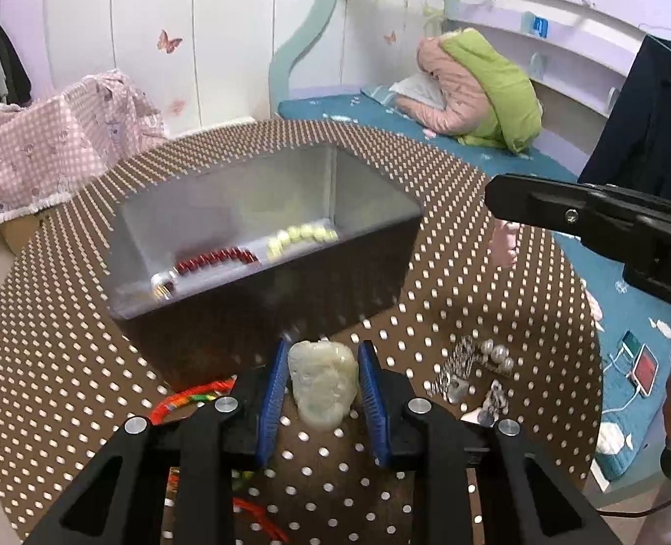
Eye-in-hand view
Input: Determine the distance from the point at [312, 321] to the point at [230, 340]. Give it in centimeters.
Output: about 4.3 cm
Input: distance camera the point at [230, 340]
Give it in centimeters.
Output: about 12.4 cm
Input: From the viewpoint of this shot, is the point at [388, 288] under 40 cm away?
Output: yep
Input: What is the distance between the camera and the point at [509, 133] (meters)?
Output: about 1.048 m
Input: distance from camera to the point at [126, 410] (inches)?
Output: about 4.7 in
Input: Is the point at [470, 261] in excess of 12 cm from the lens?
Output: yep
